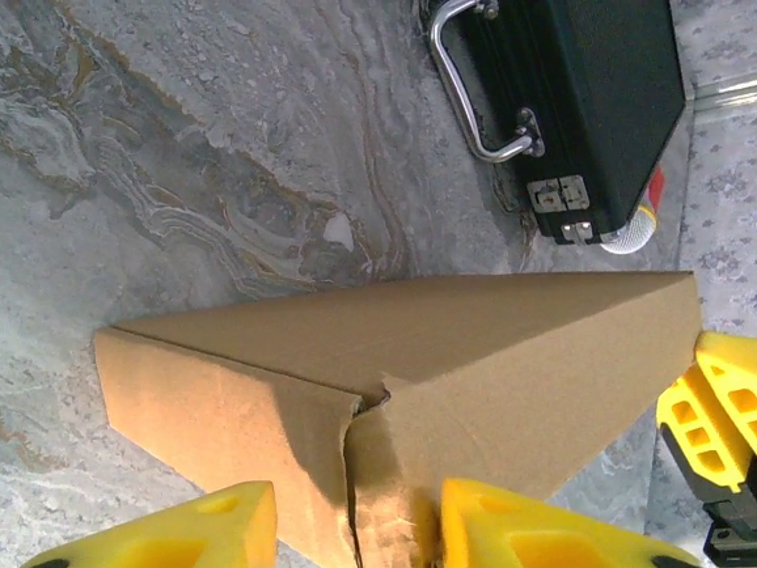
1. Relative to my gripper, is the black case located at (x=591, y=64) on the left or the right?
right
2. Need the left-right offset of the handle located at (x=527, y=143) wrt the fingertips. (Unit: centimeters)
11.4 cm to the right
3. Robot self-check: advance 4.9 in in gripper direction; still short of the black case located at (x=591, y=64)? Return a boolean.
true
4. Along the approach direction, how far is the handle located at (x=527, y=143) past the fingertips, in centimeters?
approx. 28.9 cm
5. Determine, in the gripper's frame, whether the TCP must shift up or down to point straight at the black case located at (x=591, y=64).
up
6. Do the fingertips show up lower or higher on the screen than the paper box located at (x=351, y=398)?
lower
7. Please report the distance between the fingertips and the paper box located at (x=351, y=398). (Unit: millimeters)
approx. 20 mm
